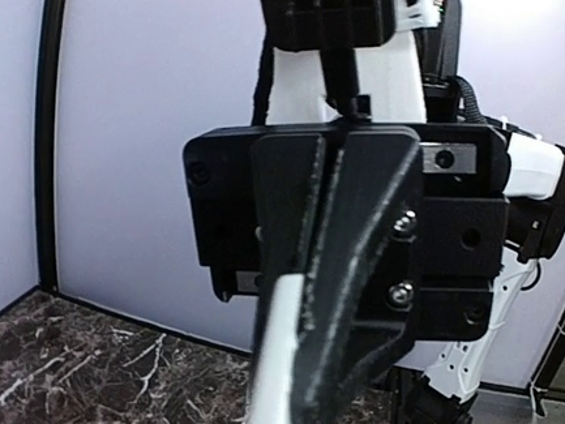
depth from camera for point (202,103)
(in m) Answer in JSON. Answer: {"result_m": 0.72}
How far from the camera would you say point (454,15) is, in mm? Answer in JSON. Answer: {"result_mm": 206}
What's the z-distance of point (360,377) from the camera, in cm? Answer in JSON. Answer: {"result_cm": 9}
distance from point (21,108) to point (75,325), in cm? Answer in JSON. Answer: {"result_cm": 41}
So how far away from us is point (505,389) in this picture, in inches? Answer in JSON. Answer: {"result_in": 29}
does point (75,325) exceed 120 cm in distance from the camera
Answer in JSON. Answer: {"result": false}
